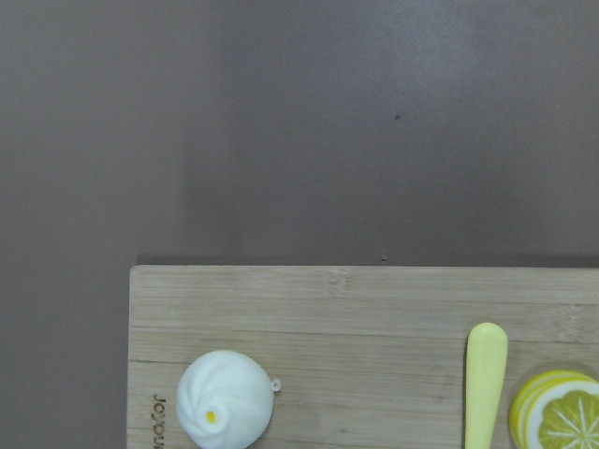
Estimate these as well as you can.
From where the camera stands, is the spot at column 33, row 65 or the spot at column 237, row 321 closer?
Options: the spot at column 237, row 321 | the spot at column 33, row 65
Answer: the spot at column 237, row 321
From where the camera stands, is the spot at column 546, row 299 or the spot at column 390, row 91 closer?
Options: the spot at column 390, row 91 | the spot at column 546, row 299
Answer: the spot at column 546, row 299
Along the viewing direction, how far away is the spot at column 444, row 341?
Options: 18 inches | 6 inches | 30 inches | 10 inches
Answer: 10 inches
What distance separates the spot at column 403, row 433 from the spot at column 390, row 91?
Options: 9 inches | 4 inches
Answer: 9 inches
